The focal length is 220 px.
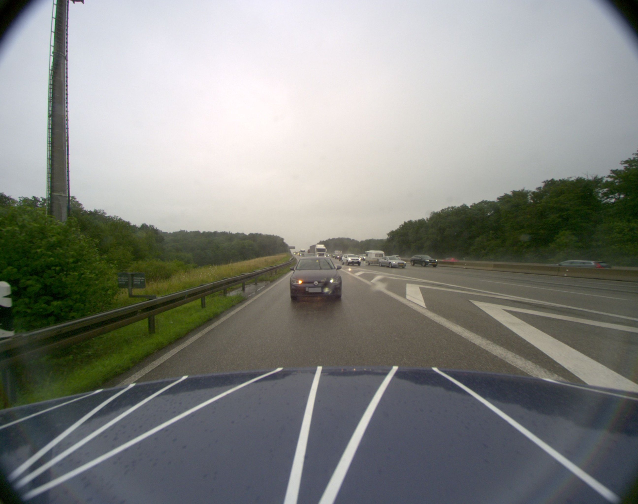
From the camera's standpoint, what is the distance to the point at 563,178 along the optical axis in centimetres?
6823

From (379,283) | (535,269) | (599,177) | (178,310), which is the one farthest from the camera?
(599,177)

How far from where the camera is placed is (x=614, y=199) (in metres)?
53.4

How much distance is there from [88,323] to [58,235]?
161 cm

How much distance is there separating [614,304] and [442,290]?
199 inches

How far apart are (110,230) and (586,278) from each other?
67.9 meters

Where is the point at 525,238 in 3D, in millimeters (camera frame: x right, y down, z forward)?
(53511, -4300, 58498)

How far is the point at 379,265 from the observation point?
29.9 m

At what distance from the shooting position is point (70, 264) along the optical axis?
3.67 m

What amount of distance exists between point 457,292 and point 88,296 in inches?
436

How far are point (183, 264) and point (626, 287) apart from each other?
34174 mm

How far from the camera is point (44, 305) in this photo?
331 centimetres

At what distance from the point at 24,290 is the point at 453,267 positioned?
35.1m

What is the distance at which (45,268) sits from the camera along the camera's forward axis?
3187mm

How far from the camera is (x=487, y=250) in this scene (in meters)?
69.4

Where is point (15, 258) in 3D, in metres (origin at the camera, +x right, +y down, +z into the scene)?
(-3.98, 0.06, 2.93)

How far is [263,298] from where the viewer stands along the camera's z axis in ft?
28.4

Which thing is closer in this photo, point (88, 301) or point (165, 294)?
point (88, 301)

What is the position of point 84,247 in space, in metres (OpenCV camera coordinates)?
(-4.32, -0.12, 4.11)

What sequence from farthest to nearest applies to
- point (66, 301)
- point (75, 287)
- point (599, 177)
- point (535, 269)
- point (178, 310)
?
1. point (599, 177)
2. point (535, 269)
3. point (178, 310)
4. point (75, 287)
5. point (66, 301)

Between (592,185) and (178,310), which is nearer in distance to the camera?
(178,310)

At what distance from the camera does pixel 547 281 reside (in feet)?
48.6
